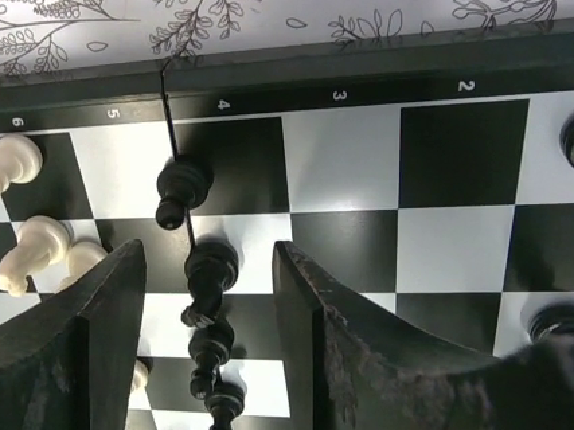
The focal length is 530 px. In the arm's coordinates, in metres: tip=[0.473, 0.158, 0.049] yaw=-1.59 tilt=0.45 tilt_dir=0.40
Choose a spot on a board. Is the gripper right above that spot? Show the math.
Board: pixel (422, 179)
Where the gripper would land: (217, 221)
Error right in the image ≈ 0.060 m
Error up in the image ≈ 0.020 m
Image right, in the arm's axes = (cos(yaw), sin(yaw)) = (cos(-1.59), sin(-1.59)) = (-0.019, -1.000)
Image up, in the arm's axes = (-sin(yaw), cos(yaw)) = (1.000, -0.019)
Move = error right · image right + error up · image up = 0.060 · (-0.019, -1.000) + 0.020 · (1.000, -0.019) = (0.019, -0.060) m
New position = tip + move = (0.473, 0.158) + (0.019, -0.060) = (0.492, 0.098) m
Length of the move = √(0.019² + (-0.060)²) = 0.063 m
Lined up (within 0.02 m)? 0.063 ≥ 0.02, so no
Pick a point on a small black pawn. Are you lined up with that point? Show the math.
Small black pawn: pixel (183, 182)
Where the gripper would land: (217, 221)
Error right in the image ≈ -0.008 m
Error up in the image ≈ 0.018 m
Image right, in the arm's axes = (cos(yaw), sin(yaw)) = (cos(-1.59), sin(-1.59)) = (-0.019, -1.000)
Image up, in the arm's axes = (-sin(yaw), cos(yaw)) = (1.000, -0.019)
Move = error right · image right + error up · image up = -0.008 · (-0.019, -1.000) + 0.018 · (1.000, -0.019) = (0.018, 0.008) m
New position = tip + move = (0.473, 0.158) + (0.018, 0.008) = (0.491, 0.166) m
Length of the move = √(0.018² + 0.008²) = 0.01970 m
Lined up (within 0.02 m)? 0.01970 < 0.02, so yes
